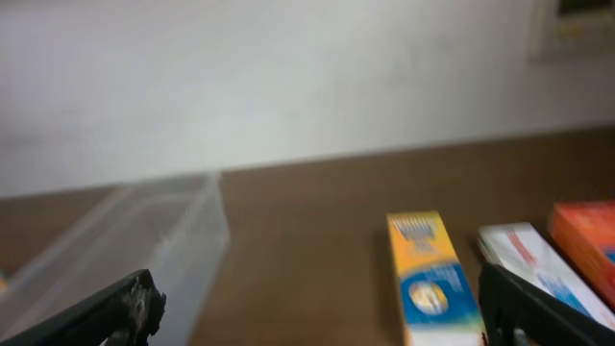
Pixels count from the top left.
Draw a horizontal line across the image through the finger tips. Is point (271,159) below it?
No.
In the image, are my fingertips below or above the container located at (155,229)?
Below.
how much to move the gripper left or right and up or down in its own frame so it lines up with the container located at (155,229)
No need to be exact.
22 centimetres to the left, 19 centimetres down.
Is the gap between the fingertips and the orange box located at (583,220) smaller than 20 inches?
Yes.
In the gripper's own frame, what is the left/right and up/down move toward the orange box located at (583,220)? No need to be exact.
27 centimetres to the right, 10 centimetres down.
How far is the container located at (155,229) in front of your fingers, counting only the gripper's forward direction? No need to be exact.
30 centimetres.
